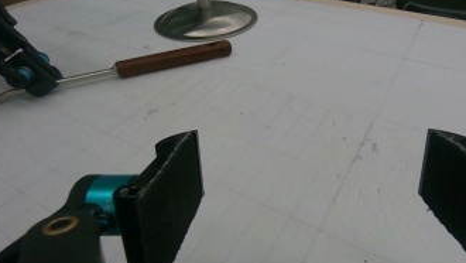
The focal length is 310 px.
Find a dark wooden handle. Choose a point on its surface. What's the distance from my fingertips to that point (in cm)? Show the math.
Where the fingertips would meet: pixel (303, 154), depth ≈ 11.2 cm
Dark wooden handle: pixel (139, 65), depth ≈ 32.5 cm
Forward = object depth − fingertip depth = 32.5 − 11.2 = 21.3 cm
Right of the fingertips ≈ -15.8 cm
Down from the fingertips ≈ -8.2 cm
Distance = √(forward² + right² + down²) = √(21.3² + (-15.8)² + (-8.2)²) = 27.8 cm
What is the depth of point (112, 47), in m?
0.386
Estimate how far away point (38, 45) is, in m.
0.393
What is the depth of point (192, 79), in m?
0.323
